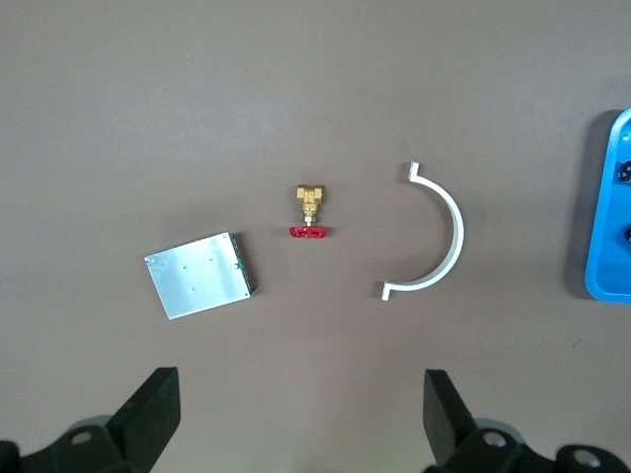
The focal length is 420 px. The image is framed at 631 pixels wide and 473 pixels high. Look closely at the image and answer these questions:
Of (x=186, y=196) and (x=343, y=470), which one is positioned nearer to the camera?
(x=186, y=196)

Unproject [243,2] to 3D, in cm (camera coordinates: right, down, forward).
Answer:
(-9.7, -31.3, 55.5)

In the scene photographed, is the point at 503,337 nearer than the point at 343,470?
Yes

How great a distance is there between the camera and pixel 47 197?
630mm

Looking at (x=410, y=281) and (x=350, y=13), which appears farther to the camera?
(x=410, y=281)

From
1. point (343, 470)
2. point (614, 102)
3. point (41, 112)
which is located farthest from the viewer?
point (343, 470)

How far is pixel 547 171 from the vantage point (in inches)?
22.11

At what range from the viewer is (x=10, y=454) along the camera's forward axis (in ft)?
0.343

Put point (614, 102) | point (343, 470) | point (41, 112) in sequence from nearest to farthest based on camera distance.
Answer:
point (614, 102) → point (41, 112) → point (343, 470)

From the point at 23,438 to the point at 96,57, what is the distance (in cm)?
63.5

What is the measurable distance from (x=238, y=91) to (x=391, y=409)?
52.9cm

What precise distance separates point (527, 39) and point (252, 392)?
64.6 centimetres

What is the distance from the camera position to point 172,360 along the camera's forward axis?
66.6 cm

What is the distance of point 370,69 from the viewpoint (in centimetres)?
55.7

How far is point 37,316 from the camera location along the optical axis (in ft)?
2.198

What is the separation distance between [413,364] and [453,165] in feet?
0.995

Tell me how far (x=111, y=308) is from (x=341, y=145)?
436mm

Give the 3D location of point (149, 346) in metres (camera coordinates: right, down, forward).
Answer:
(-0.262, 0.175, 0.664)

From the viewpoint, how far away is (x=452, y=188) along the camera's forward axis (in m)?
0.577

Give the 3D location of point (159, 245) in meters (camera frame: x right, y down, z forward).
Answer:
(-0.234, 0.013, 0.630)

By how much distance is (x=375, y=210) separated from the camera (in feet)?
1.945

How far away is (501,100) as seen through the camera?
0.550m

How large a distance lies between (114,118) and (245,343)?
0.384 m
